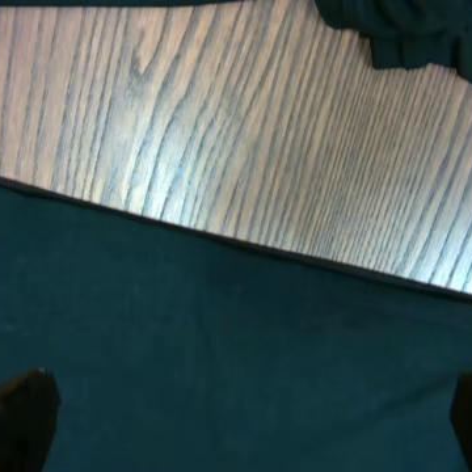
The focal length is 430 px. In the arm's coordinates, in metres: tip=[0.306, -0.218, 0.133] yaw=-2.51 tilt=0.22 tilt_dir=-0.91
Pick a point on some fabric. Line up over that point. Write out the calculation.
Fabric: pixel (245, 358)
Where the gripper would land: (257, 244)
Gap right in the picture ≈ -0.007 m
Gap up in the picture ≈ -0.067 m
Picture right, in the arm's axes = (cos(yaw), sin(yaw)) = (cos(-2.51), sin(-2.51)) = (-0.807, -0.590)
Picture up, in the arm's axes = (-sin(yaw), cos(yaw)) = (0.590, -0.807)
Move = gap right × picture right + gap up × picture up = -0.007 × (-0.807, -0.590) + (-0.067) × (0.590, -0.807) = (-0.034, 0.058) m
Goal = tip + move = (0.306, -0.218) + (-0.034, 0.058) = (0.272, -0.160) m
Length of the move = √((-0.034)² + 0.058²) = 0.067 m
Lined up to begin with (within 0.02 m)? 0.067 ≥ 0.02, so no
